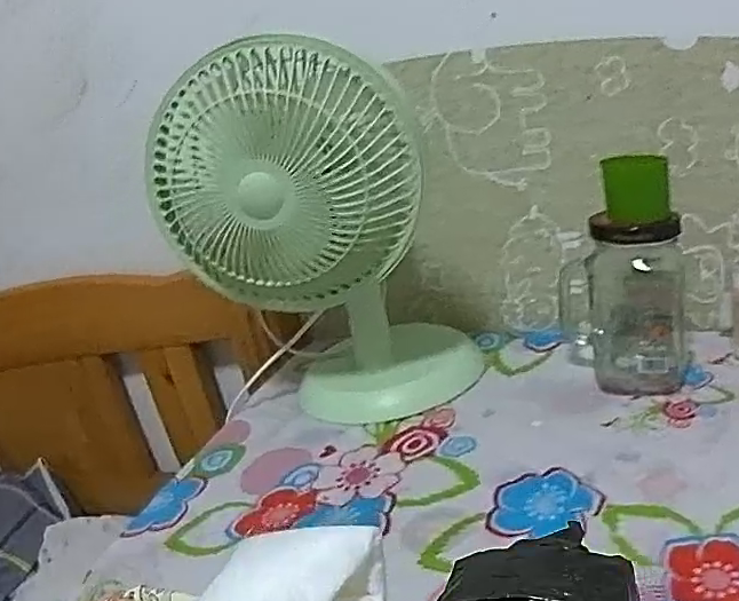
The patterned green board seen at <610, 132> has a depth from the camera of 0.615 meters.
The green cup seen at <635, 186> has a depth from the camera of 0.496 meters.
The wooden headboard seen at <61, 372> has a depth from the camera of 0.953 meters.
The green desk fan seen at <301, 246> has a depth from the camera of 0.510 meters.
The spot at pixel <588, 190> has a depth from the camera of 0.641 meters.
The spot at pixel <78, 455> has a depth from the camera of 1.008 meters.
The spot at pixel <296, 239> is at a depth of 0.507 meters.
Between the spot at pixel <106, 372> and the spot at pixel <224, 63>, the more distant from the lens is the spot at pixel <106, 372>.
